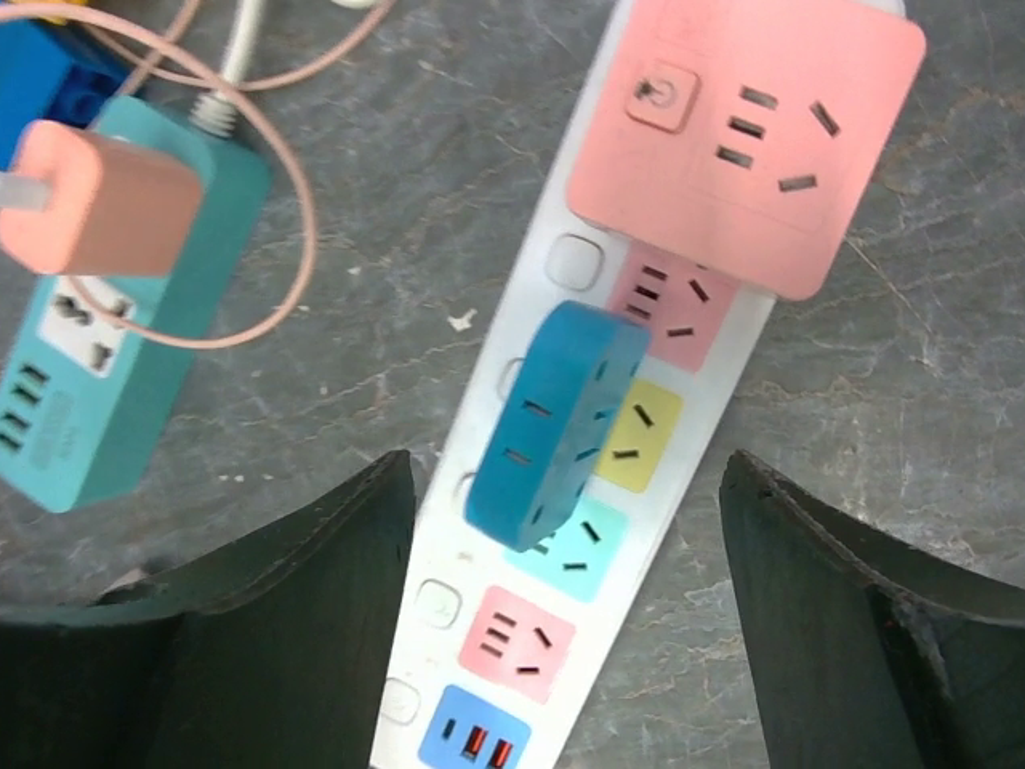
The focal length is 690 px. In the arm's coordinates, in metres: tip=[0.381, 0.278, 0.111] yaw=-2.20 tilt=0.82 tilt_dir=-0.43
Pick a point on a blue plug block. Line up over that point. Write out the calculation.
Blue plug block: pixel (556, 425)
Going straight down, the gripper lands at: (595, 439)
Offset right in the image ~ -0.006 m
Offset up in the image ~ 0.006 m
Image right, in the arm's axes = (cos(yaw), sin(yaw)) = (cos(-2.20), sin(-2.20)) = (-0.589, -0.808)
Image up, in the arm's axes = (-sin(yaw), cos(yaw)) = (0.808, -0.589)
Move = offset right * image right + offset up * image up = -0.006 * (-0.589, -0.808) + 0.006 * (0.808, -0.589) = (0.008, 0.001) m
Target = tip + move = (0.381, 0.278) + (0.008, 0.001) = (0.389, 0.279) m
Distance to move = sqrt(0.008**2 + 0.001**2) = 0.008 m
Lined up already (within 0.02 m)? 0.008 < 0.02, so yes
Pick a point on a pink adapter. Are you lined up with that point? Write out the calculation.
Pink adapter: pixel (748, 136)
Going straight down, the gripper lands at: (595, 439)
Offset right in the image ~ 0.037 m
Offset up in the image ~ 0.069 m
Image right, in the arm's axes = (cos(yaw), sin(yaw)) = (cos(-2.20), sin(-2.20)) = (-0.589, -0.808)
Image up, in the arm's axes = (-sin(yaw), cos(yaw)) = (0.808, -0.589)
Move = offset right * image right + offset up * image up = 0.037 * (-0.589, -0.808) + 0.069 * (0.808, -0.589) = (0.034, -0.071) m
Target = tip + move = (0.381, 0.278) + (0.034, -0.071) = (0.415, 0.207) m
Distance to move = sqrt(0.034**2 + (-0.071)**2) = 0.079 m
Lined up (within 0.02 m)? 0.079 >= 0.02, so no
